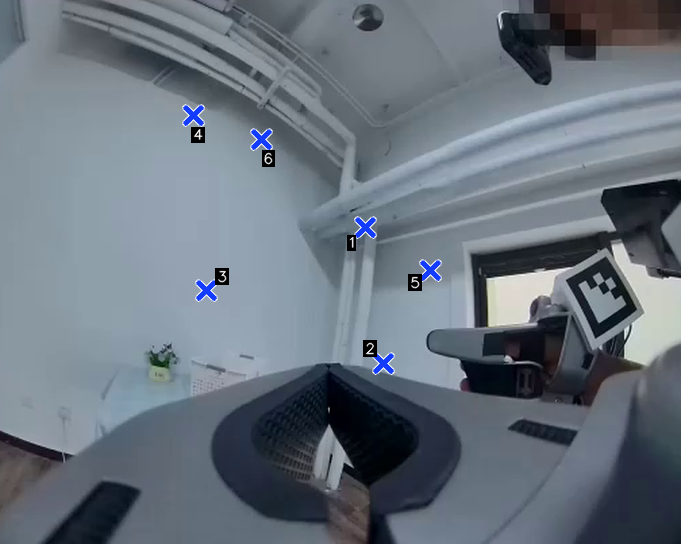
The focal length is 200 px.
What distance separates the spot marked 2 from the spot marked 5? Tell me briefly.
About 0.73 m apart.
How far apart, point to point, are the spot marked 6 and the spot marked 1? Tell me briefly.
About 1.20 m, straight-line.
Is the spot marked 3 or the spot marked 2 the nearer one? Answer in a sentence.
The spot marked 3 sits closer.
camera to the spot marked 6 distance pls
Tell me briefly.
About 1.51 m from the camera.
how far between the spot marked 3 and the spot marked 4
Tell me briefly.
Estimated: 1.33 m.
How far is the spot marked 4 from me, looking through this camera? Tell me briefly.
Approximately 1.08 m.
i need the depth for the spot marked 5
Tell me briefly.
1.36 m.
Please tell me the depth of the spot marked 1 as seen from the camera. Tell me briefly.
Close to 1.52 m.
